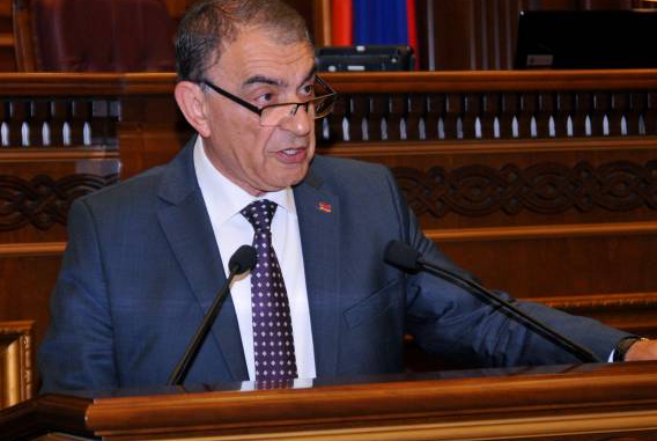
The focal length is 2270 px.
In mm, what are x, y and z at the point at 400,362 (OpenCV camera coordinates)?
(144, 284, 4533)

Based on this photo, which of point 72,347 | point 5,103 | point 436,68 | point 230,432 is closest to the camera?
point 230,432

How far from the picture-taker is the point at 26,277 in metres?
5.80

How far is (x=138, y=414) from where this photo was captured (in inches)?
92.3

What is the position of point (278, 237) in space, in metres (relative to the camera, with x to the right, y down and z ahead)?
(-0.10, 0.03, 4.47)

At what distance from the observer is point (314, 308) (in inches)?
170

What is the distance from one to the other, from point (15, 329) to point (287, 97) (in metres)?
1.66

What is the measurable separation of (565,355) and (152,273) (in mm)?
770

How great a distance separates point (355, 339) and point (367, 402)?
190cm

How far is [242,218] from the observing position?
4.43 metres

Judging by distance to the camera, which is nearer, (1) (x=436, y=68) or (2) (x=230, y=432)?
(2) (x=230, y=432)

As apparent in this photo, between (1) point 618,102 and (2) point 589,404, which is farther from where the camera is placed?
(1) point 618,102

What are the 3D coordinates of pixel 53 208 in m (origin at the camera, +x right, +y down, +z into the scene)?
(-0.71, -0.03, 5.88)

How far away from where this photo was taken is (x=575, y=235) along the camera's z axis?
6.28 metres

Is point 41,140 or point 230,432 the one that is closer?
point 230,432

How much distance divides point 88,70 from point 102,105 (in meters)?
1.60

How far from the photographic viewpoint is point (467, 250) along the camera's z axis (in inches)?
243

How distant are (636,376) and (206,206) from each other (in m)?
1.94

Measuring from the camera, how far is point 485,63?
10.1 meters

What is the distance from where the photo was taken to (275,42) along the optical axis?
4252mm

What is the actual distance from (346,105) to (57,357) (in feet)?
7.49

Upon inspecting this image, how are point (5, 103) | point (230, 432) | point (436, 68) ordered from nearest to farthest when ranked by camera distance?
point (230, 432) < point (5, 103) < point (436, 68)

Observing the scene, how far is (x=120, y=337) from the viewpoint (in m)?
4.09
